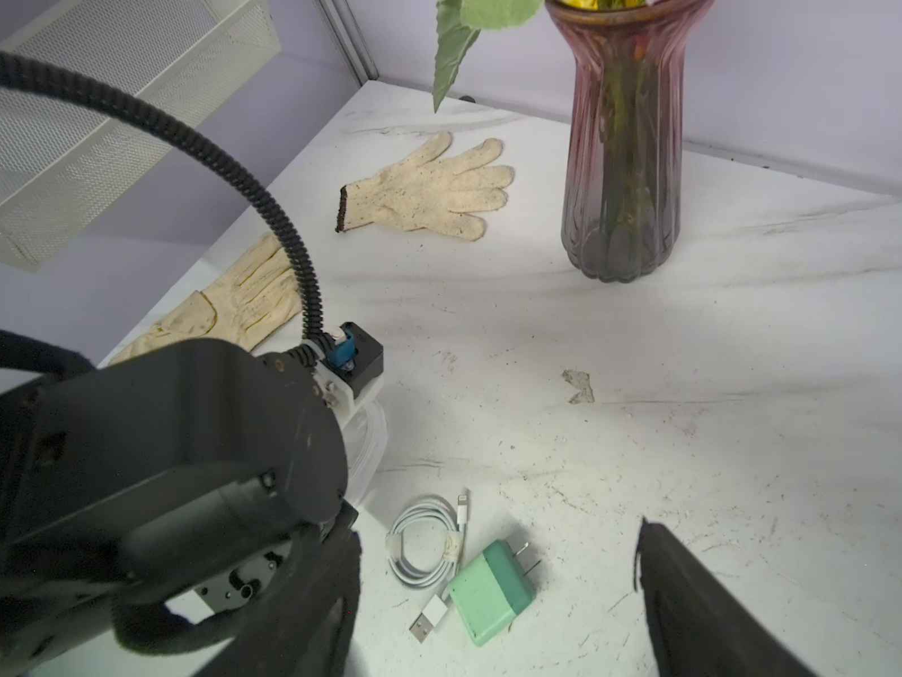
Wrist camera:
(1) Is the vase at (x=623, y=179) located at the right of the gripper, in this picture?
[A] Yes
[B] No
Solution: [A]
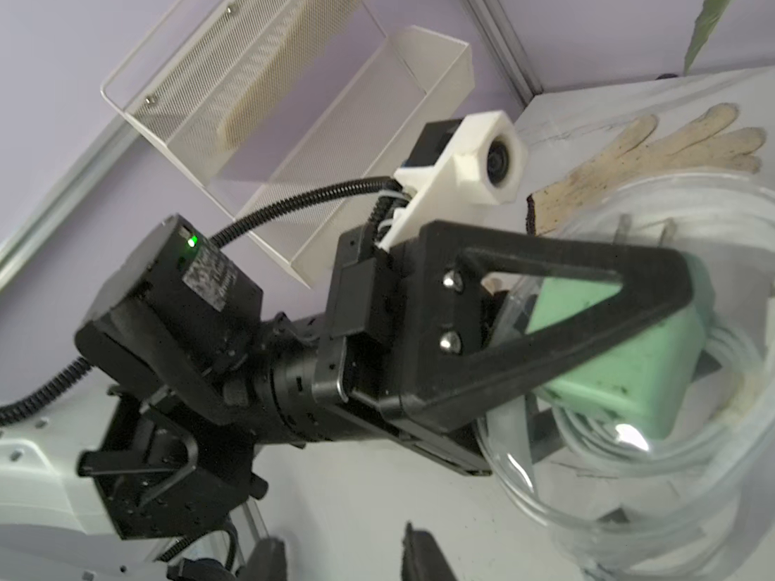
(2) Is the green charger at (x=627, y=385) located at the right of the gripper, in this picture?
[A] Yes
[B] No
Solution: [A]
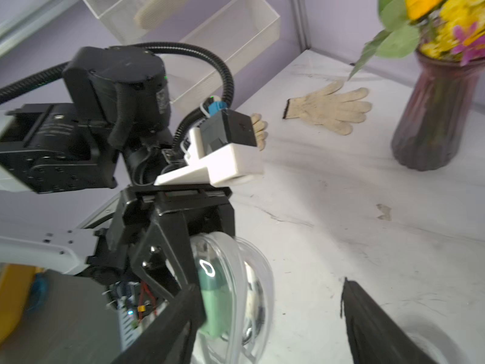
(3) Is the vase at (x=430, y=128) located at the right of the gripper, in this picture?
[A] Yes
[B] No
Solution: [A]
